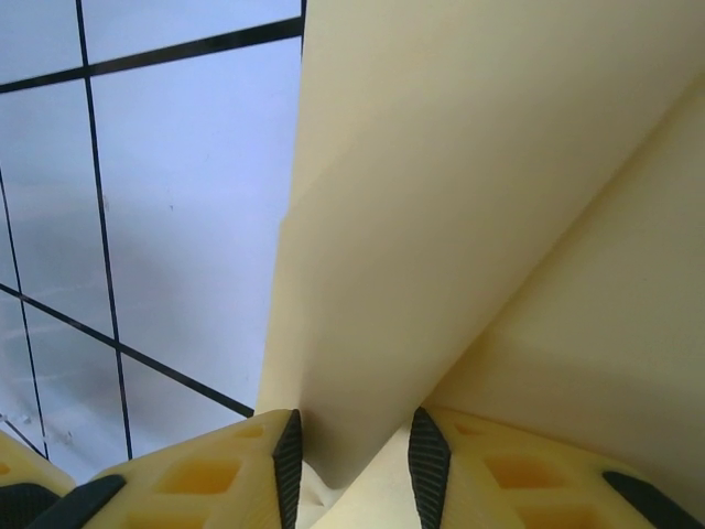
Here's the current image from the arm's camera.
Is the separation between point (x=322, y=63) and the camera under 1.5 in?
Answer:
Nope.
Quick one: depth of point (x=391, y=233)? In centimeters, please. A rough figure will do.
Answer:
About 8 cm.
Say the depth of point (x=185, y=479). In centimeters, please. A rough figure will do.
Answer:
About 7 cm.
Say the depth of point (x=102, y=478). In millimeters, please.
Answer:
About 64 mm.
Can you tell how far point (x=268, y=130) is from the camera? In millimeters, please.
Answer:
About 102 mm.
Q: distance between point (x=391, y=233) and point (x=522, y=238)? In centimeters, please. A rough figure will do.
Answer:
About 2 cm.
